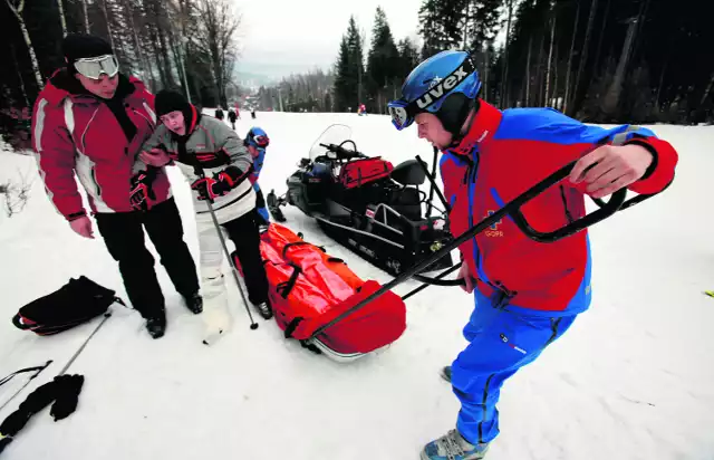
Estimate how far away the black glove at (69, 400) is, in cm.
213.9
